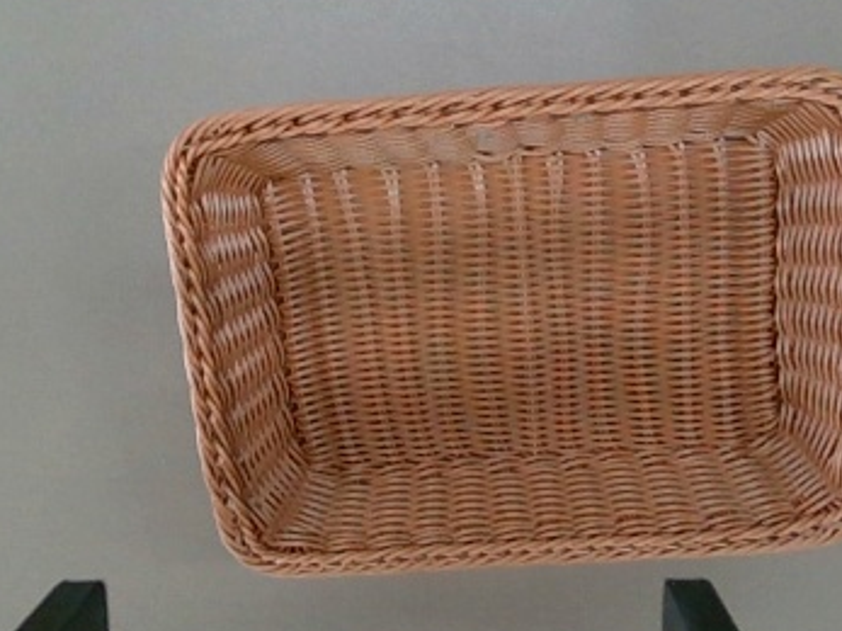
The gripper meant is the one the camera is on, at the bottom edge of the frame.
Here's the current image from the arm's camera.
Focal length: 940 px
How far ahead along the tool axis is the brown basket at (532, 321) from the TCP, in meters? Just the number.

0.346

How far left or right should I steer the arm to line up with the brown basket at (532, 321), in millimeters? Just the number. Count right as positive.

+56

